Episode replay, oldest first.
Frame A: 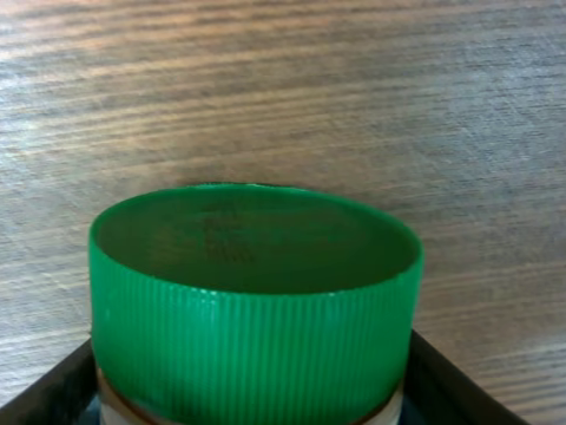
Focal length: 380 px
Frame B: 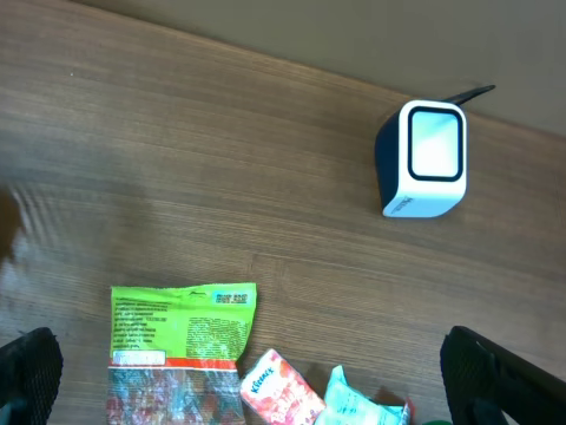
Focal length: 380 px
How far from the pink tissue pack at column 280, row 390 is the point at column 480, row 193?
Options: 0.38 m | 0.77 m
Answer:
0.38 m
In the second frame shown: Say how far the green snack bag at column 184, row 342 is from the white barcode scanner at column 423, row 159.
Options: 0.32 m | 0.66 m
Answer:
0.32 m
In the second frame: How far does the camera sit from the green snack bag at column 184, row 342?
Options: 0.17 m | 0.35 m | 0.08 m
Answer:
0.35 m
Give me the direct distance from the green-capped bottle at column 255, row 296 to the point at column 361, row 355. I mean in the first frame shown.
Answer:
0.02 m
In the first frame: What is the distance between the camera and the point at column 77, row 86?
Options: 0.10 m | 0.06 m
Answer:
0.10 m
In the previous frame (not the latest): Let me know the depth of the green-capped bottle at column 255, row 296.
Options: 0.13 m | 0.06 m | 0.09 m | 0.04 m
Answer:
0.06 m
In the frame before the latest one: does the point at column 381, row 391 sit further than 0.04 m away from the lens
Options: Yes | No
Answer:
Yes
